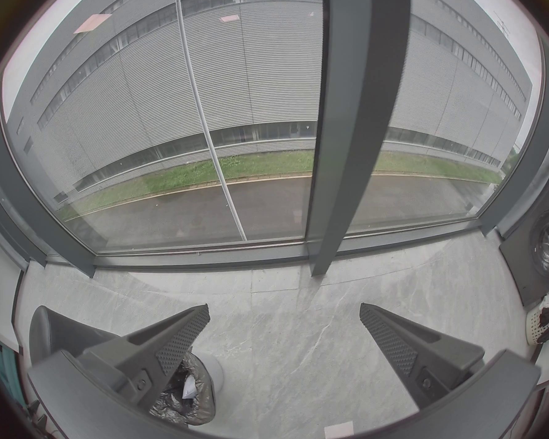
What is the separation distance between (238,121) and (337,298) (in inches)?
27.45

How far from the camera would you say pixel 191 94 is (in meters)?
0.28

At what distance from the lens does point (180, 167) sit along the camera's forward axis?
408 millimetres

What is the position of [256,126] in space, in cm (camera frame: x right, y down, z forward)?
(-4.3, -21.9, 35.3)

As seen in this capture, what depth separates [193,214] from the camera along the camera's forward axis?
0.56 metres

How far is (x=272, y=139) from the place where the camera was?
37.9cm

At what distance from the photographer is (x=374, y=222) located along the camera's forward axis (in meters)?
0.67

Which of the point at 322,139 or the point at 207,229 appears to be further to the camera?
the point at 207,229

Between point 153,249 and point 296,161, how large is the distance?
2.712 feet

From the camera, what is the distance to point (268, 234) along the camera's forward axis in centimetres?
68.6

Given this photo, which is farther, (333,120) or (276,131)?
(276,131)

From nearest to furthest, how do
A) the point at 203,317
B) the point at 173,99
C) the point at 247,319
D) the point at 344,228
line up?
the point at 203,317 → the point at 173,99 → the point at 344,228 → the point at 247,319

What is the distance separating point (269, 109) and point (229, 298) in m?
0.68

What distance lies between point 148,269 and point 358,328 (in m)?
1.06

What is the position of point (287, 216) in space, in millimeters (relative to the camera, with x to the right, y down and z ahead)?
(48, -12, 600)

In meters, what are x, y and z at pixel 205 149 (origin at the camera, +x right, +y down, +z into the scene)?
(-0.177, -0.180, 0.379)

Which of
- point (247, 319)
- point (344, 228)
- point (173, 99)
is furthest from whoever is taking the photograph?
point (247, 319)

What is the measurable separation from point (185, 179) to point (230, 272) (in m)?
0.45

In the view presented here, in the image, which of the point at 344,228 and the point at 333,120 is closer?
the point at 333,120

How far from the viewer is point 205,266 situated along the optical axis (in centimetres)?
71.3

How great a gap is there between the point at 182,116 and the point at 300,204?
0.43 meters

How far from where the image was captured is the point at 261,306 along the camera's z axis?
23.68 inches

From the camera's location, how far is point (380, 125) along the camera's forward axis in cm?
20.5
